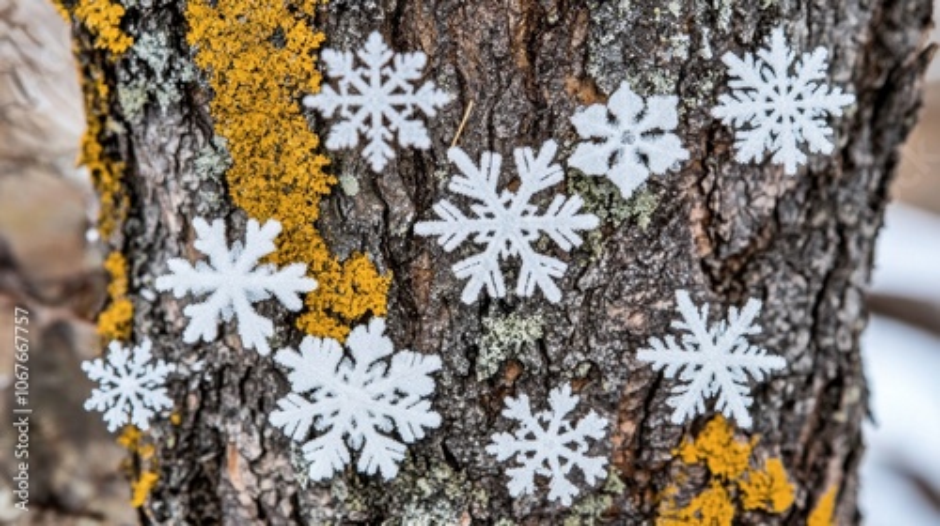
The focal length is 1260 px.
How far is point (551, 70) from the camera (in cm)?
36.4
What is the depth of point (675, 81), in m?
0.370
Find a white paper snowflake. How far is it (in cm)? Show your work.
Location: (508, 222)
Endpoints: (459, 149), (557, 301)
Span in the image = √((557 - 459)² + (301 - 149)²) = 181 px
Real span ≈ 5.3 cm
Distance = focal length × real span / span in the image = 1260 × 5.3 / 181 = 36.9 cm
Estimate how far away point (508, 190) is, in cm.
36.9
